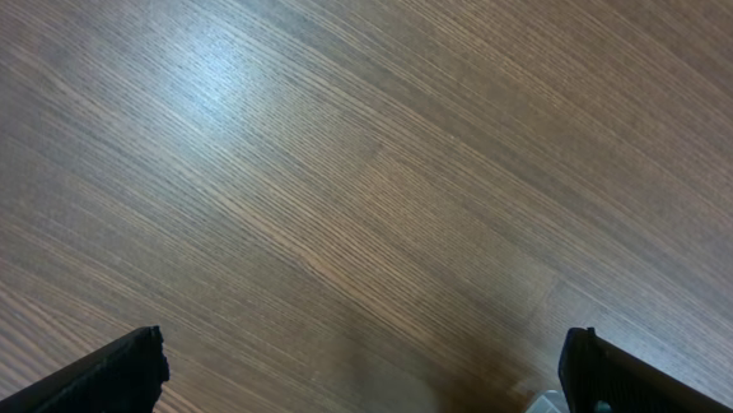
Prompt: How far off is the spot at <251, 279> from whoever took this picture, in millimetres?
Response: Roughly 285 millimetres from the viewpoint.

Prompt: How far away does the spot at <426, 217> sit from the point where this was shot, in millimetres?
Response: The depth is 294 millimetres.

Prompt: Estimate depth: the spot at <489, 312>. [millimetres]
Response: Its depth is about 301 millimetres.

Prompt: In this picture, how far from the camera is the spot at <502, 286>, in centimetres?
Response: Close to 30.1 centimetres.

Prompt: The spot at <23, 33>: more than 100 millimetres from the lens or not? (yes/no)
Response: yes

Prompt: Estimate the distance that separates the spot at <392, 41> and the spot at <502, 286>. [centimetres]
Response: approx 19.1 centimetres

